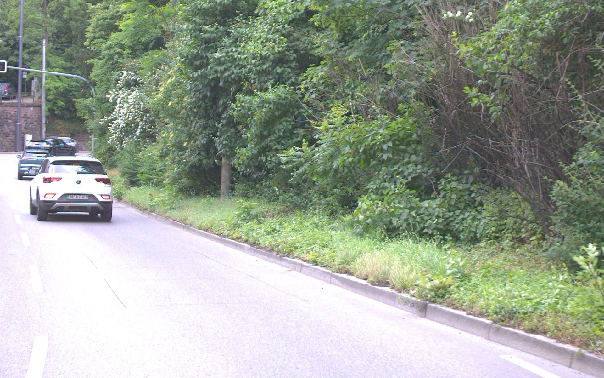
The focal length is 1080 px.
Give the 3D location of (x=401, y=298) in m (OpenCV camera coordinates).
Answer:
(1.08, 1.19, 11.43)

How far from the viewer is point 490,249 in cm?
1413

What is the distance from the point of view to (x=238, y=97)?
25.2 m

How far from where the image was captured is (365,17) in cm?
1982

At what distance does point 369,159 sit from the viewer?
53.9 ft

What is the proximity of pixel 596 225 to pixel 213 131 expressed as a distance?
664 inches

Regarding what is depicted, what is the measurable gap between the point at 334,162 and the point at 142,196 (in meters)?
16.6

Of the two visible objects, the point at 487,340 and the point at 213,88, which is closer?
the point at 487,340

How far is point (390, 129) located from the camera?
652 inches

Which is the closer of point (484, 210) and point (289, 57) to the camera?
point (484, 210)

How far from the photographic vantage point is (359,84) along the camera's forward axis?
18.9 meters

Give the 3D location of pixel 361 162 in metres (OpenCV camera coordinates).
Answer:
(0.93, -0.34, 16.38)

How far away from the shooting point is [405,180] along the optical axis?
52.0 ft

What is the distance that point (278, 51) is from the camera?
21889 millimetres

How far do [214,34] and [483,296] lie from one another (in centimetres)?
1509

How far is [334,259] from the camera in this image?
570 inches

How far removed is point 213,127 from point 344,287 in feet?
46.1

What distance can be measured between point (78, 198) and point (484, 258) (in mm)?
13206

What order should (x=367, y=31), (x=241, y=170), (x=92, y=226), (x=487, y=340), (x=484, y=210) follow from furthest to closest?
(x=241, y=170) → (x=92, y=226) → (x=367, y=31) → (x=484, y=210) → (x=487, y=340)

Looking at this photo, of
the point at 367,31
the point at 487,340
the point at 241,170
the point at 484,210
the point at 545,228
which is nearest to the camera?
the point at 487,340

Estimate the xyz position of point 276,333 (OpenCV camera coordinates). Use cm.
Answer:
(-22, 135, 985)

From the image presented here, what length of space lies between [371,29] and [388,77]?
59.3 inches

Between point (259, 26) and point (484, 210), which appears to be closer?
point (484, 210)
